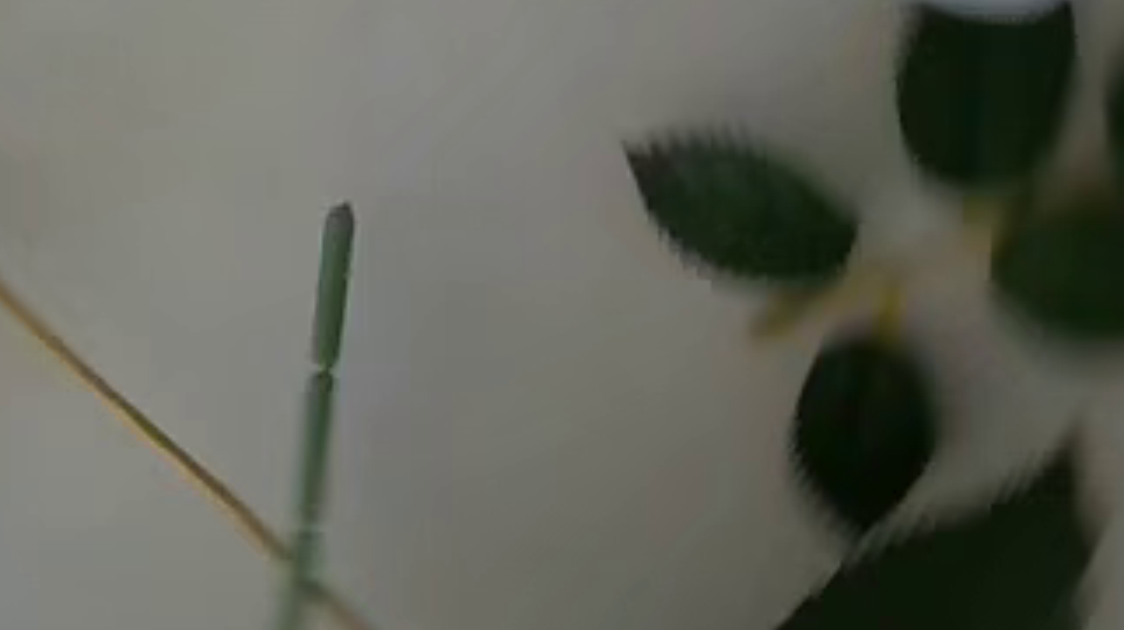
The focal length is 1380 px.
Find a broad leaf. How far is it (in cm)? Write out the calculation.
Location: (709, 197)
Edge pixels: (627, 153), (843, 261)
Apparent size = sqrt((843 - 627)**2 + (261 - 153)**2) = 241 px
Physical size ~ 4.6 cm
Distance = focal length * physical size / apparent size = 1380 * 4.6 / 241 = 26.3 cm
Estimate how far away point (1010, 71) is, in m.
0.248
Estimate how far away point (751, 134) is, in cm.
25.9
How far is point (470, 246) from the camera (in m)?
0.272
